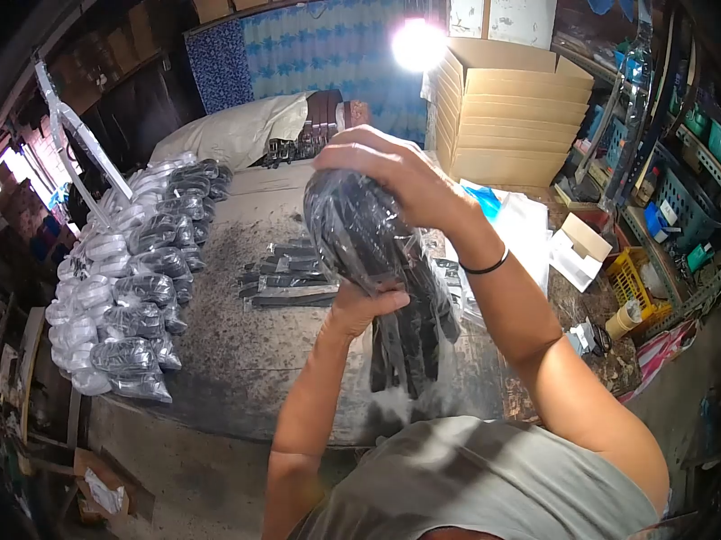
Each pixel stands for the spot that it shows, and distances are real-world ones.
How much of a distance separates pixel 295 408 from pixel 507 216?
37.16 inches

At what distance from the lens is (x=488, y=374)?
63.5 centimetres

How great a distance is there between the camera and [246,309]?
824 millimetres

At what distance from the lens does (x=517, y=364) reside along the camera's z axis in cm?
28.3

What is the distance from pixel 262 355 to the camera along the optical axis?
0.729 meters

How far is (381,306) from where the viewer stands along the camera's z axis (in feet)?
1.017

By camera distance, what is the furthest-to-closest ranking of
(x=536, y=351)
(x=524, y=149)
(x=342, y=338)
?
(x=524, y=149)
(x=342, y=338)
(x=536, y=351)

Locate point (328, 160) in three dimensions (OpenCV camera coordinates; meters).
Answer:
(-0.027, -0.091, 0.217)

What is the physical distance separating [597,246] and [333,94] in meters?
1.400

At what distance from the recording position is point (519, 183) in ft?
3.457

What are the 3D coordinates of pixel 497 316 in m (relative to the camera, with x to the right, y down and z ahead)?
(0.152, 0.052, 0.278)

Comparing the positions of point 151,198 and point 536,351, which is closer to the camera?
point 536,351

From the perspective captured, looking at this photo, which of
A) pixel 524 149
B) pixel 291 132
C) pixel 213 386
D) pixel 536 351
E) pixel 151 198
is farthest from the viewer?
pixel 291 132

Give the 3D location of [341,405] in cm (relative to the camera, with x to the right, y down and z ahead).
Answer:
(-4.9, 34.4, 64.0)

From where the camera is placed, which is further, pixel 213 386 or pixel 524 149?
pixel 524 149

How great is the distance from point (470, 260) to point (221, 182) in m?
1.208

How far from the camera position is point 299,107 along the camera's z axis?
116.1 cm

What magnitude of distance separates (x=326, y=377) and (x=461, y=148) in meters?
0.904

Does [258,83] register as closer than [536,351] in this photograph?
No

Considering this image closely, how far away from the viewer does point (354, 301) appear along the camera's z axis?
1.068ft

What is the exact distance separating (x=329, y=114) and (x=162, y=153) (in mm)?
1056

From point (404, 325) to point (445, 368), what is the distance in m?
0.403

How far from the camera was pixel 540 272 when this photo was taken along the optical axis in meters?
0.748
